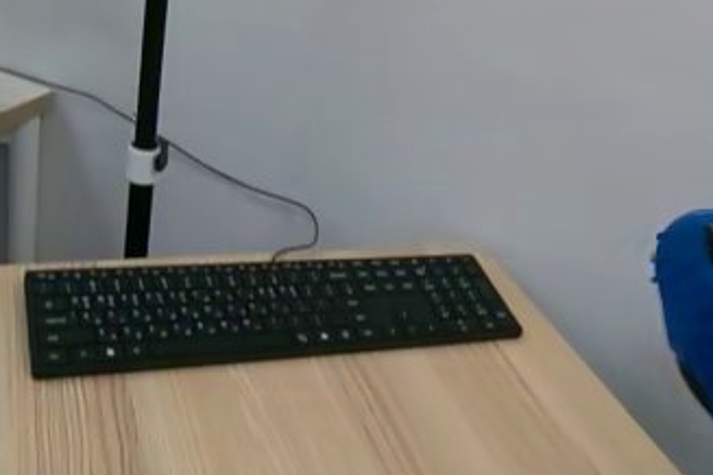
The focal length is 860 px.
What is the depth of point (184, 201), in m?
0.999
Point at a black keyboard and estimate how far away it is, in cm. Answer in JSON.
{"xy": [99, 321], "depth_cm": 64.9}
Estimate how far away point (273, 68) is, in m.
0.888
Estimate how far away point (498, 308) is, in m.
0.785
